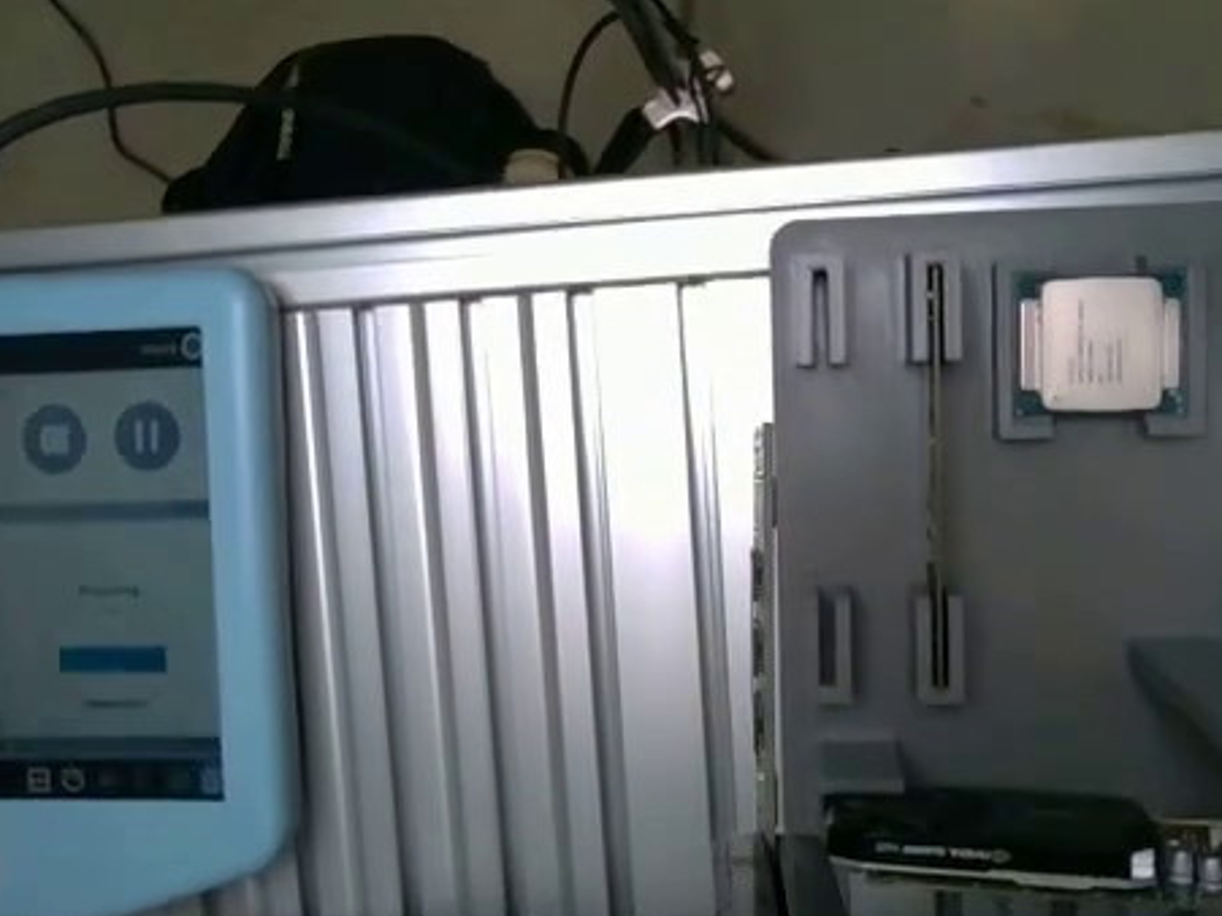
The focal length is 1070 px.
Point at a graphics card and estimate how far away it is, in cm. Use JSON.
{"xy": [990, 841], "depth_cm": 29.6}
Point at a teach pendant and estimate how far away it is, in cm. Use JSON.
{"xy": [9, 594], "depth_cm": 37.4}
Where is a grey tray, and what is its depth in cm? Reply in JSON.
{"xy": [1174, 594], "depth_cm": 35.5}
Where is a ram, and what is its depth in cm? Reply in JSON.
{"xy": [933, 486], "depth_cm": 35.5}
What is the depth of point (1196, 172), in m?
0.353
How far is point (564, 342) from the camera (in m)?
0.380
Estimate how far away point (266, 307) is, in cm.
36.5
